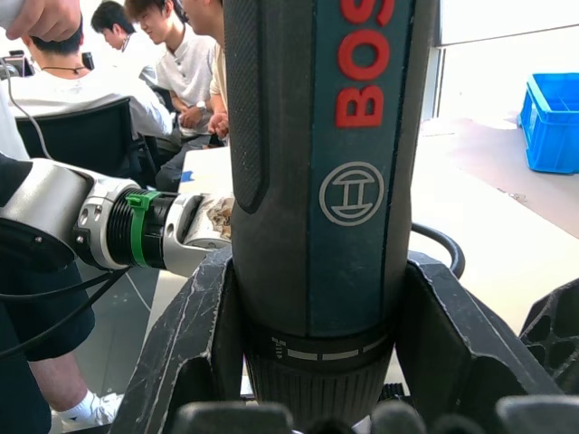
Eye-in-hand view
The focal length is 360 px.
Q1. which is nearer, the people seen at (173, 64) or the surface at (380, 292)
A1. the surface at (380, 292)

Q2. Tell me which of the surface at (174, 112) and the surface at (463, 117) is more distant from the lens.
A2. the surface at (174, 112)

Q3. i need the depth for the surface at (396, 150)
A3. 6cm

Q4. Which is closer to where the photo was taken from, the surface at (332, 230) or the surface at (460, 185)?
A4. the surface at (332, 230)

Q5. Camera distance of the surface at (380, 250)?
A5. 6cm

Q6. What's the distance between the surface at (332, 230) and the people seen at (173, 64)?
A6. 156cm

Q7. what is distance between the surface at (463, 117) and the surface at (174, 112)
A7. 118cm

